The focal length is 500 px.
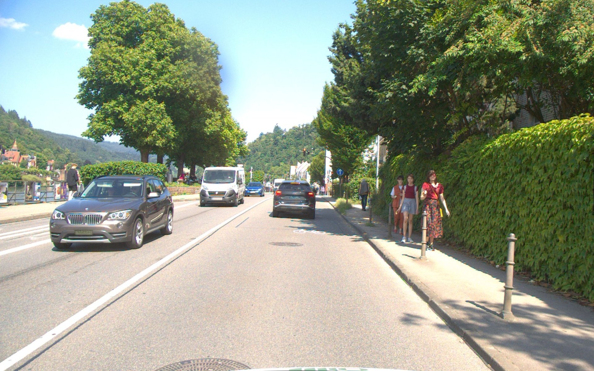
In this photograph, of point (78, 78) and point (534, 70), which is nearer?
point (534, 70)

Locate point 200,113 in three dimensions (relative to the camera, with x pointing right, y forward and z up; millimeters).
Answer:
(-9679, 47935, 6268)

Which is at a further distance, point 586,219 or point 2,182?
point 2,182

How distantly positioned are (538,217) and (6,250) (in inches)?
393

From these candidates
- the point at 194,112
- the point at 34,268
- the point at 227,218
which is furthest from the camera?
the point at 194,112

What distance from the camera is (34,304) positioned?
5925 millimetres

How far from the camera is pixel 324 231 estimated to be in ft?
49.4

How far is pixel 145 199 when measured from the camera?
1147 cm

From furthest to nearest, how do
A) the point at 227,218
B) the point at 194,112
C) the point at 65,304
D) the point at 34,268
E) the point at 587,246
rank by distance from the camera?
the point at 194,112 → the point at 227,218 → the point at 34,268 → the point at 587,246 → the point at 65,304

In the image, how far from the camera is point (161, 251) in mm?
10058

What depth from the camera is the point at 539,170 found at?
308 inches

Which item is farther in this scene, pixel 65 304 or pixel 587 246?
pixel 587 246

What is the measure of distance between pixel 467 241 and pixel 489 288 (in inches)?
177

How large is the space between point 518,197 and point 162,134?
38.6 metres

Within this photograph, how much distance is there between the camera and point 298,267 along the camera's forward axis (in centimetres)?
874

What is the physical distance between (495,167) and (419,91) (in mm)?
3338

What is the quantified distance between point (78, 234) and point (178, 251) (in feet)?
6.79

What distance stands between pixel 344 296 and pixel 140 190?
7.54 metres

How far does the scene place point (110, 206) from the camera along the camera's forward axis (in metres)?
10.4

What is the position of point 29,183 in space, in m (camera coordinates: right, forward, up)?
(-12.67, 23.25, -0.05)

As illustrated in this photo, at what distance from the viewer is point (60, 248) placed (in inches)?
410

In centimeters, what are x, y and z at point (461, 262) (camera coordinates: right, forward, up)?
(289, 905, -139)

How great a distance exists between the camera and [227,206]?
86.8ft
